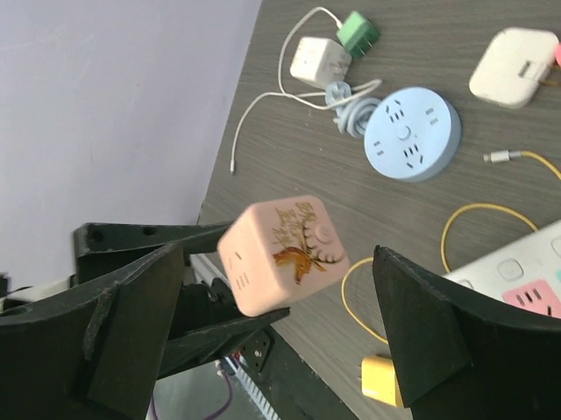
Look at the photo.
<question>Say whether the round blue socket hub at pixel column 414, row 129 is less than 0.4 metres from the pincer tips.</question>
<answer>yes</answer>
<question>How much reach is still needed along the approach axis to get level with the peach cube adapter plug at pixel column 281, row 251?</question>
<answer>Around 0.8 inches to go.</answer>
